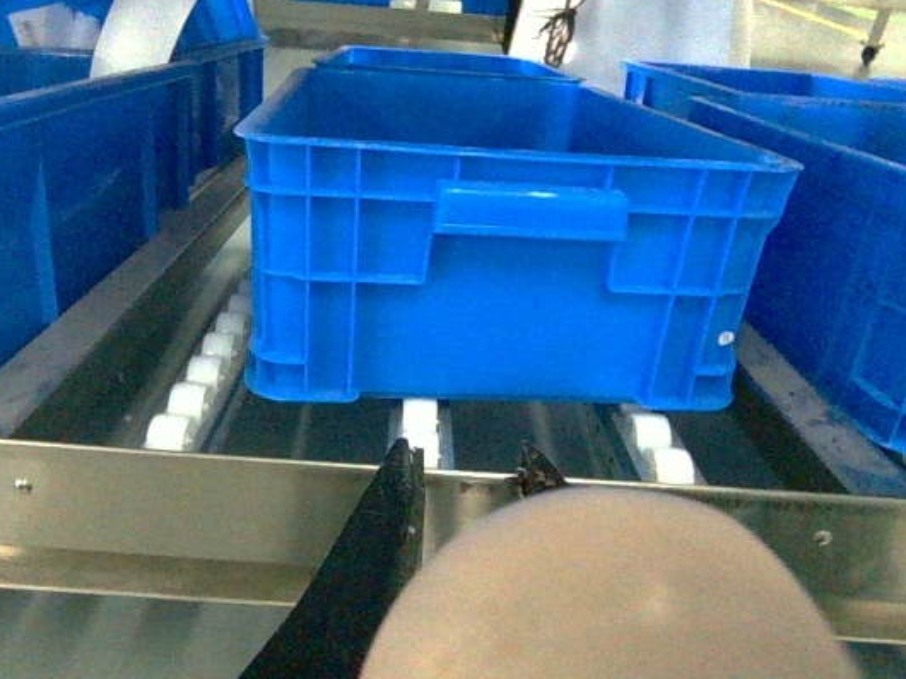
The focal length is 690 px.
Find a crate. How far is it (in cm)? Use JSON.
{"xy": [469, 235], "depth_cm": 38.9}
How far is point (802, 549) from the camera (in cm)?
36.3
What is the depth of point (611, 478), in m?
0.440
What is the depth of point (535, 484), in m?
0.103
